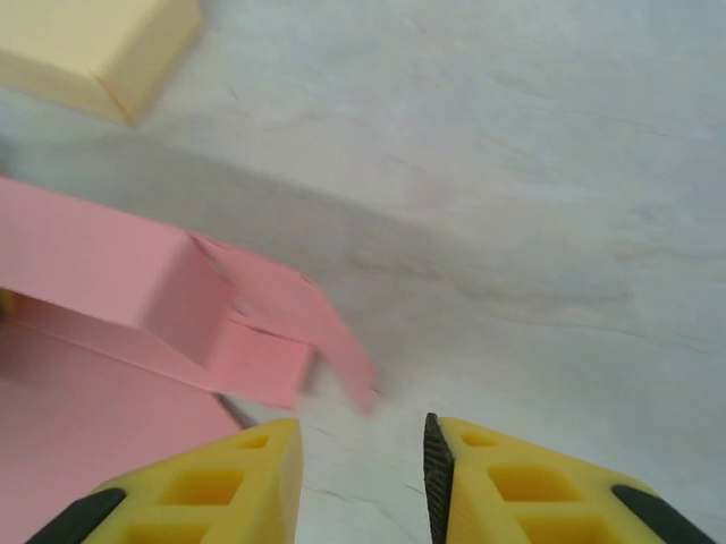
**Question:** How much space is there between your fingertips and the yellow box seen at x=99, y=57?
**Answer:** Approximately 30.0 cm.

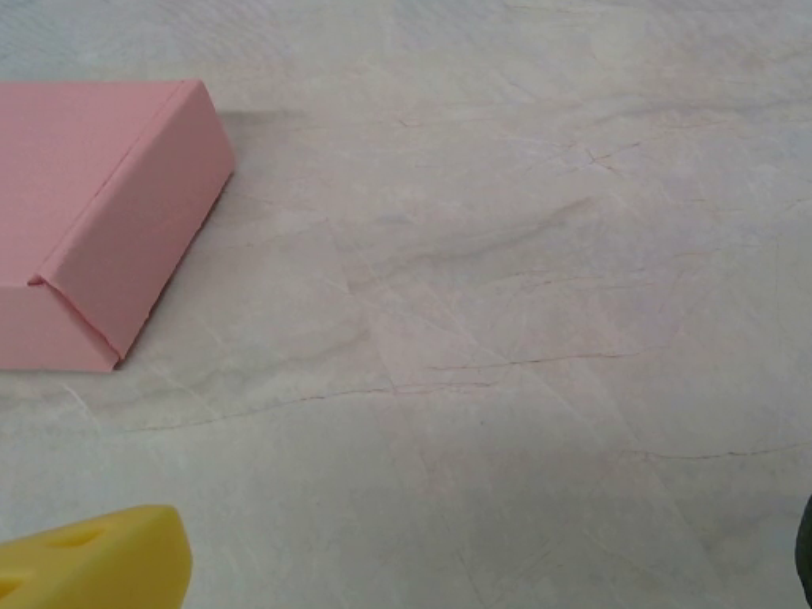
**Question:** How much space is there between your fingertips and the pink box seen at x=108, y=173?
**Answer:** Approximately 18.3 cm.

